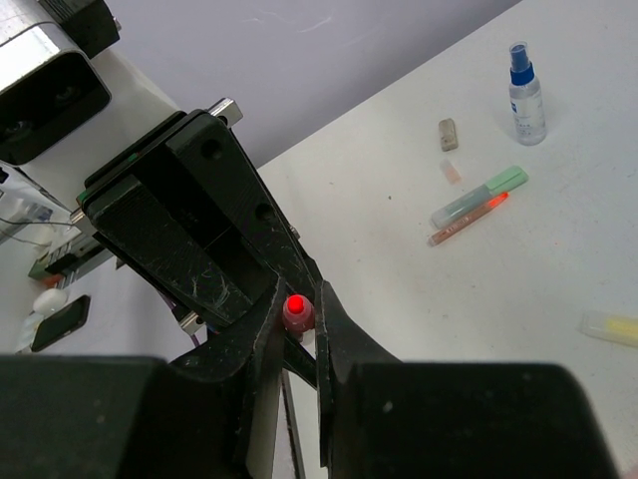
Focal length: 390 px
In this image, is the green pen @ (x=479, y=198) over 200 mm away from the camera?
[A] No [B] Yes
B
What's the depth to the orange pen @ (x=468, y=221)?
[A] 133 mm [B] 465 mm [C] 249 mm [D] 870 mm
B
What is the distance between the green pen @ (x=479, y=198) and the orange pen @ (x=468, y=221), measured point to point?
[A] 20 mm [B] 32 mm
B
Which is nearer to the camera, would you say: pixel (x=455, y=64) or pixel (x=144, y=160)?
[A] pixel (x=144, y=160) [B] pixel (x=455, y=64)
A
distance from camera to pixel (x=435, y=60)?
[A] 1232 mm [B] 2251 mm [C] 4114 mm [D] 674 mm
D
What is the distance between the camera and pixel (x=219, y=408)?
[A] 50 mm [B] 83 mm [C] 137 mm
A
